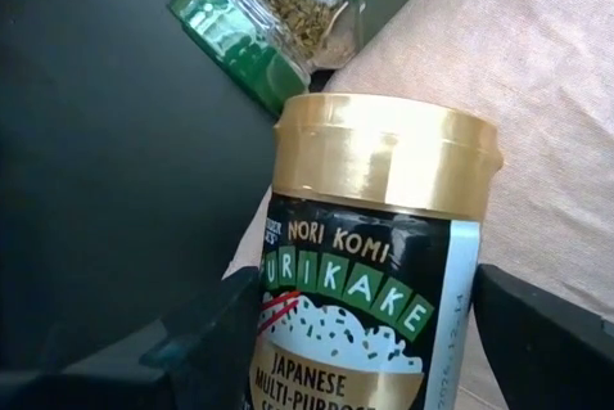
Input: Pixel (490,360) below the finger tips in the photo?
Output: yes
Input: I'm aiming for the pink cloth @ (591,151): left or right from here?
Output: right
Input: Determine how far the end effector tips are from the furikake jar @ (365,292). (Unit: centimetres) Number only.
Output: 3.0
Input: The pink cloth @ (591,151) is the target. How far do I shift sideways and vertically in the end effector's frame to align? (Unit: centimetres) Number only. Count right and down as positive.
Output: [7.0, -2.9]
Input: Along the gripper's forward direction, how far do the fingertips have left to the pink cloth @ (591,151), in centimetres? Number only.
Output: 3.2
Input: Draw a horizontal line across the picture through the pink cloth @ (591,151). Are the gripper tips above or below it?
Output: below
